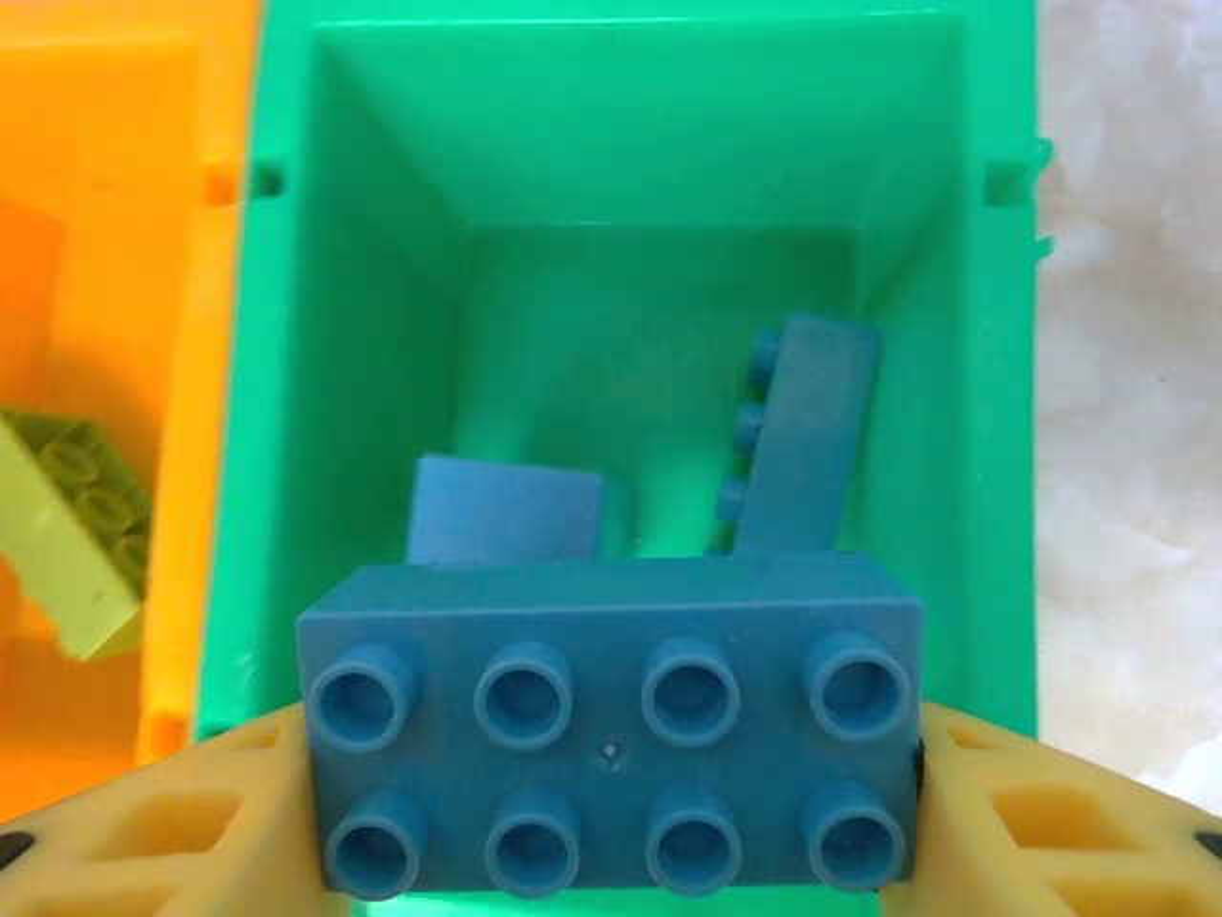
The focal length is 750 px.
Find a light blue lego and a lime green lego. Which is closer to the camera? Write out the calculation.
Light blue lego: pixel (799, 438), depth ≈ 14.8 cm
Lime green lego: pixel (73, 505), depth ≈ 17.8 cm
Comparison: 14.8 < 17.8
Closer to the camera: light blue lego
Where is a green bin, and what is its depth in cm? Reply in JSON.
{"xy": [537, 214], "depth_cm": 18.4}
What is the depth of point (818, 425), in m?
0.148
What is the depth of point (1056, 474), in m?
0.172
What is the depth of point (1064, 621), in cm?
17.0
